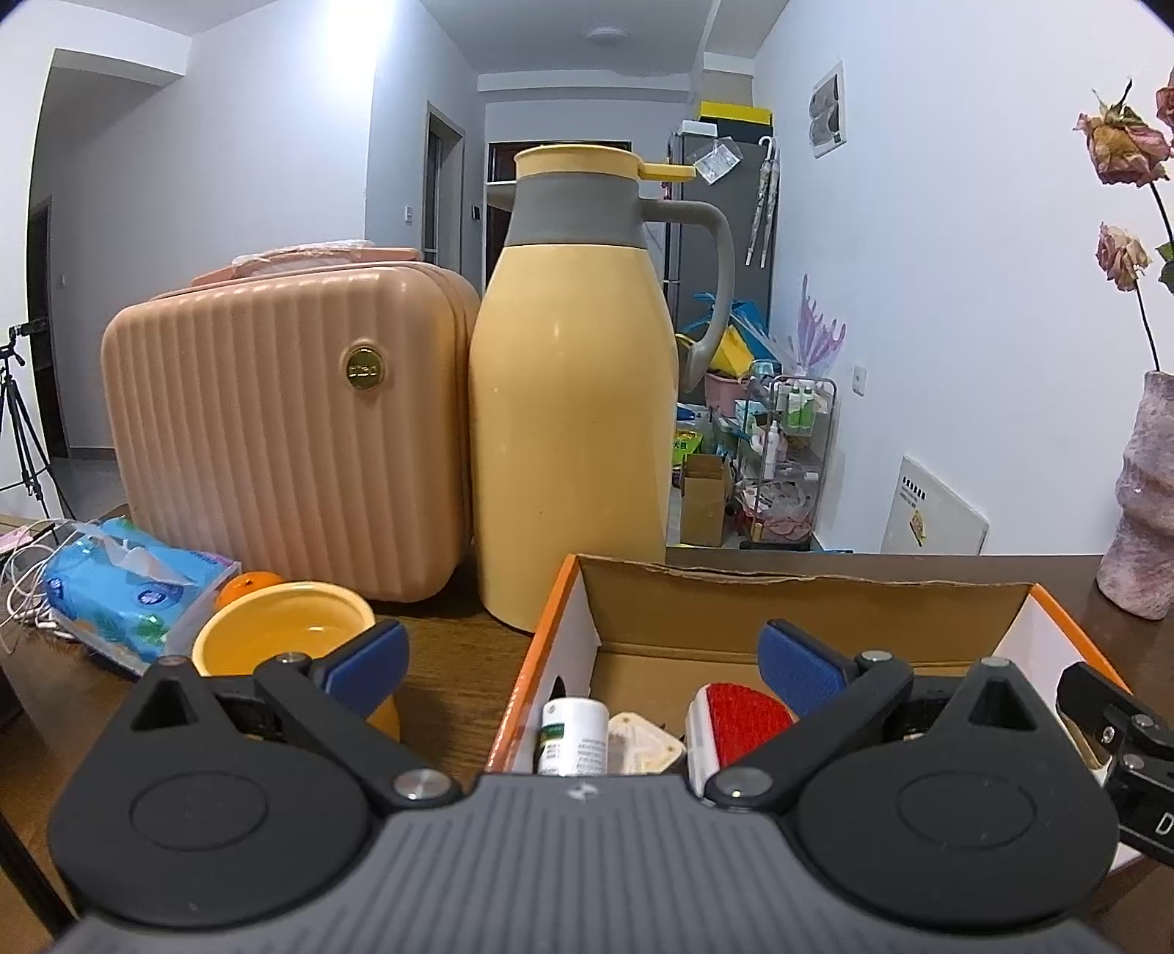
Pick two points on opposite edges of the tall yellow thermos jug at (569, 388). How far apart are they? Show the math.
True size: about 13.1 cm
Edges: (469, 378), (675, 400)
Size in pixels = sqrt((675 - 469)^2 + (400 - 378)^2) = 207 px
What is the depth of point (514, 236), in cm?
30.8
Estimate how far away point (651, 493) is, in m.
0.363
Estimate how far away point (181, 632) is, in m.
0.261
